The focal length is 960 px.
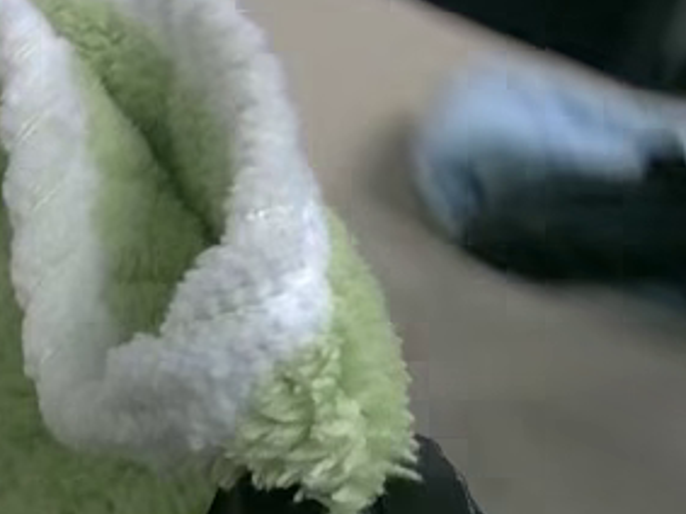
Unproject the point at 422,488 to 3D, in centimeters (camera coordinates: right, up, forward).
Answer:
(0.6, -1.8, 7.3)

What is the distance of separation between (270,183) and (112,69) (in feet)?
0.134

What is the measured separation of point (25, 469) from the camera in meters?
0.103

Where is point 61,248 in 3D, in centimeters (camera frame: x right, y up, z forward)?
(-2.8, 0.1, 9.2)

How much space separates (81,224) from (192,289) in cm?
2.7

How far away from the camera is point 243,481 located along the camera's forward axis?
0.231 feet

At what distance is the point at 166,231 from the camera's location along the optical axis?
101mm

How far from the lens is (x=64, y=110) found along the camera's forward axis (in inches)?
4.06

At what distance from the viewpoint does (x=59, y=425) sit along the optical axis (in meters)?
0.080

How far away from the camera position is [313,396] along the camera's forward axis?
70 mm

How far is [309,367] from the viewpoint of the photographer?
70 mm

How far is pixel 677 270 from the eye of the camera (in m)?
0.246

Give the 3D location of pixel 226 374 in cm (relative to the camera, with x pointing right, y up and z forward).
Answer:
(-0.8, -0.8, 6.8)

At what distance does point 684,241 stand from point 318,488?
192 mm

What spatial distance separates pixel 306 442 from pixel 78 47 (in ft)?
0.214

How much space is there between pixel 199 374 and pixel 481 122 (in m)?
0.347

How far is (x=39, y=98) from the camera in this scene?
0.338ft
